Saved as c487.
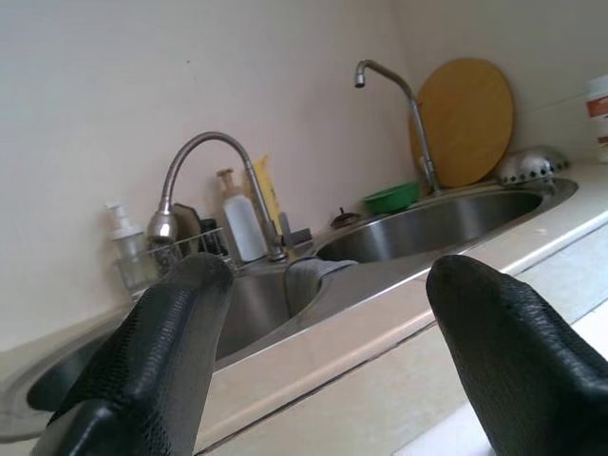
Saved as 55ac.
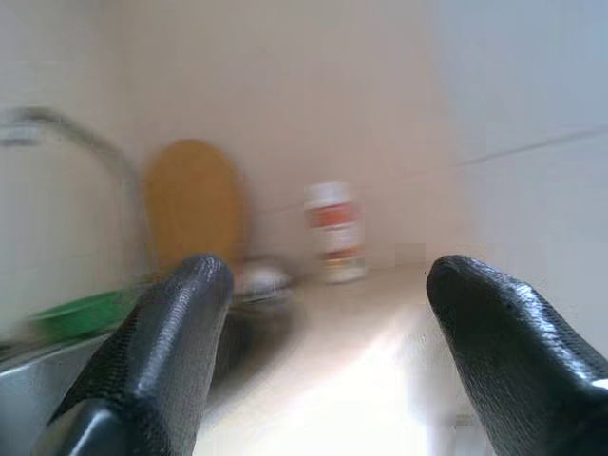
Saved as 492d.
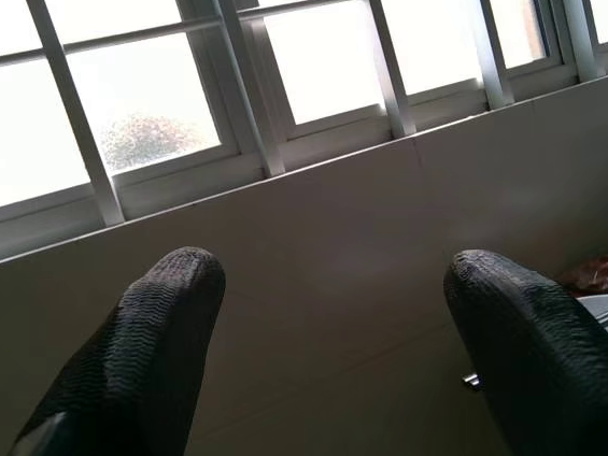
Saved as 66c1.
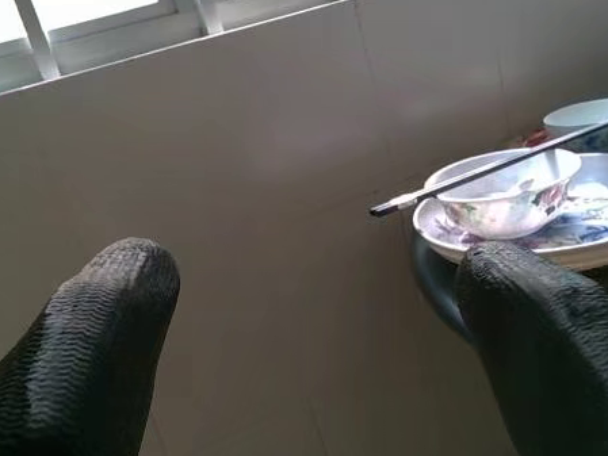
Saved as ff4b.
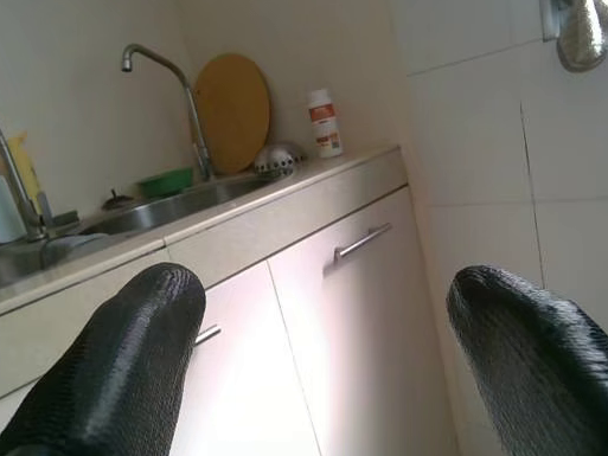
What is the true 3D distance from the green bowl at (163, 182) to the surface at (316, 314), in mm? 512 mm
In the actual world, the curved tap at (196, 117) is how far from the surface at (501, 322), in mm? 1148 mm
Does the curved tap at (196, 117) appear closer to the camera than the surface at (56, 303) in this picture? nope
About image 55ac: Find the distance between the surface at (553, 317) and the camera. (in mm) 68 mm
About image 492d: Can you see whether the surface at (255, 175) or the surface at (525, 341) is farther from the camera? the surface at (255, 175)
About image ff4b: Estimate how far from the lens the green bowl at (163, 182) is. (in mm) 1065 mm
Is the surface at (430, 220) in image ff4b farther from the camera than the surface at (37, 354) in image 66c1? yep
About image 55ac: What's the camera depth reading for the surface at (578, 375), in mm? 57 mm
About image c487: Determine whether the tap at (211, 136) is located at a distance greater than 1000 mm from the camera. nope
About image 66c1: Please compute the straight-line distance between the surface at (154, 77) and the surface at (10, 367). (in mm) 539 mm
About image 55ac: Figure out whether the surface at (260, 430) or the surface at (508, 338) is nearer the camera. the surface at (508, 338)
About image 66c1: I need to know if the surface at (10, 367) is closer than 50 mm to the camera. nope
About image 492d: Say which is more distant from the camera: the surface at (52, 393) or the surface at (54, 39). the surface at (54, 39)
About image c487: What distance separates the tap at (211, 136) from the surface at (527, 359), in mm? 648 mm
